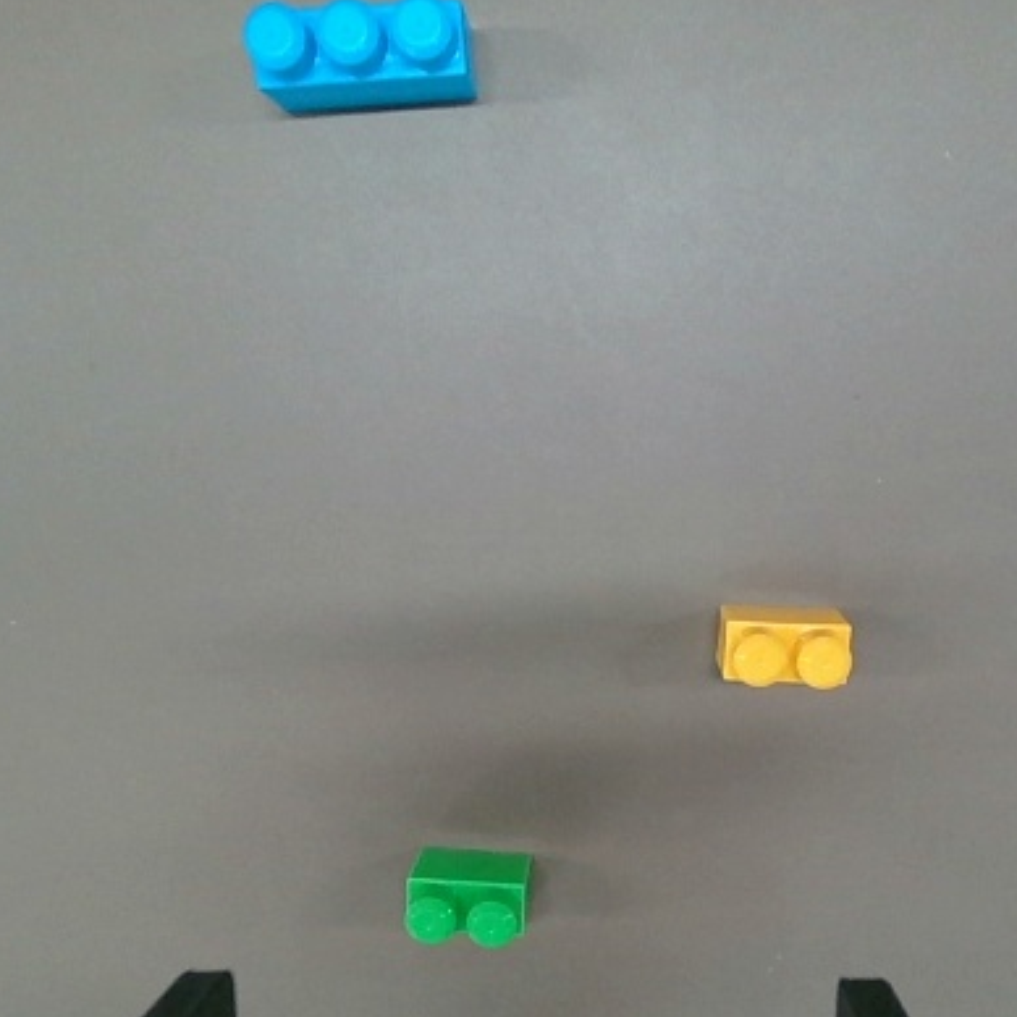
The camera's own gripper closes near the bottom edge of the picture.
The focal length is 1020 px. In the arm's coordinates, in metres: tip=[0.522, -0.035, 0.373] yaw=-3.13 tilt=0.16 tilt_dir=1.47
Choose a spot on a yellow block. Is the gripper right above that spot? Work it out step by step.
Yellow block: at (769, 643)
Where the gripper would land: (598, 555)
Gap right in the picture ≈ 0.083 m
Gap up in the picture ≈ -0.036 m
Picture right, in the arm's axes = (cos(yaw), sin(yaw)) = (cos(-3.13), sin(-3.13)) = (-1.000, -0.012)
Picture up, in the arm's axes = (-sin(yaw), cos(yaw)) = (0.012, -1.000)
Move = gap right · picture right + gap up · picture up = 0.083 · (-1.000, -0.012) + (-0.036) · (0.012, -1.000) = (-0.083, 0.035) m
Target = tip + move = (0.522, -0.035) + (-0.083, 0.035) = (0.439, 0.000) m
Distance to move = √((-0.083)² + 0.035²) = 0.090 m
Lined up (within 0.02 m)? 0.090 ≥ 0.02, so no
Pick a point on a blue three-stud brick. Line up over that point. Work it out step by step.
Blue three-stud brick: at (349, 53)
Where the gripper would land: (598, 555)
Gap right in the picture ≈ -0.101 m
Gap up in the picture ≈ 0.230 m
Picture right, in the arm's axes = (cos(yaw), sin(yaw)) = (cos(-3.13), sin(-3.13)) = (-1.000, -0.012)
Picture up, in the arm's axes = (-sin(yaw), cos(yaw)) = (0.012, -1.000)
Move = gap right · picture right + gap up · picture up = -0.101 · (-1.000, -0.012) + 0.230 · (0.012, -1.000) = (0.104, -0.229) m
Target = tip + move = (0.522, -0.035) + (0.104, -0.229) = (0.626, -0.264) m
Distance to move = √(0.104² + (-0.229)²) = 0.252 m
Lined up before moving (within 0.02 m)? 0.252 ≥ 0.02, so no
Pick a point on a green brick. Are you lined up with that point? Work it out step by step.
Green brick: at (460, 889)
Where the gripper would land: (598, 555)
Gap right in the picture ≈ -0.076 m
Gap up in the picture ≈ -0.168 m
Picture right, in the arm's axes = (cos(yaw), sin(yaw)) = (cos(-3.13), sin(-3.13)) = (-1.000, -0.012)
Picture up, in the arm's axes = (-sin(yaw), cos(yaw)) = (0.012, -1.000)
Move = gap right · picture right + gap up · picture up = -0.076 · (-1.000, -0.012) + (-0.168) · (0.012, -1.000) = (0.074, 0.169) m
Target = tip + move = (0.522, -0.035) + (0.074, 0.169) = (0.596, 0.134) m
Distance to move = √(0.074² + 0.169²) = 0.184 m
Lined up (within 0.02 m)? 0.184 ≥ 0.02, so no
